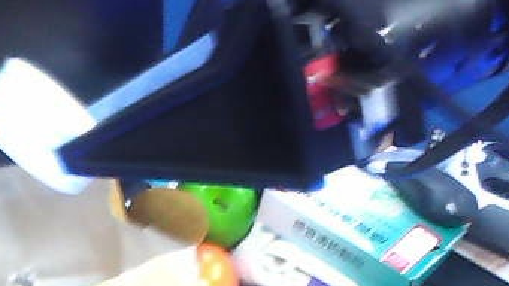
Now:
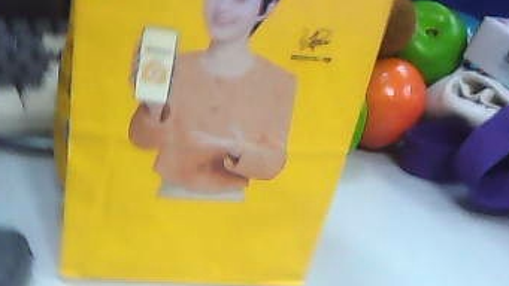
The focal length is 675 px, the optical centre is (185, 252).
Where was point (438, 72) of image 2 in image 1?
[237, 236]
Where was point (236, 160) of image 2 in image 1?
out of view
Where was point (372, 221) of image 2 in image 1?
out of view
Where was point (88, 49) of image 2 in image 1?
out of view
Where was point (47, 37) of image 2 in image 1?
out of view
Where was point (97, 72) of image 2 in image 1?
out of view
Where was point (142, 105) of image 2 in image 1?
out of view
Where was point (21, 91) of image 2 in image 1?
out of view
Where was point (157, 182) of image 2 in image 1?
out of view
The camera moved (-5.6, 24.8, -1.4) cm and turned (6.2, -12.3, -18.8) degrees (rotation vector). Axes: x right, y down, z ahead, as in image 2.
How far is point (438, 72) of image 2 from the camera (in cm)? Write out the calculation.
Same point in image 1: (237, 236)
Lens distortion: small
Corrected for the turn = (237, 236) rotated by (-6.2, 12.3, 18.8) degrees = (376, 352)
Disparity in y = 352 - 72 = 280 px
Pixels from centre = 352 - 252 = 100 px
Depth = (focal length * move down - pixels from centre * move ahead) / disparity = (675 * 24.8 - 100 * (-1.4)) / 280 = (16740 - (-140)) / 280 = 16880 / 280 = 60.3 cm
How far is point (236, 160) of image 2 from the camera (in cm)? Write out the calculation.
Same point in image 1: out of view, so can't triangulate
Estimated depth ≈ 35.6 cm
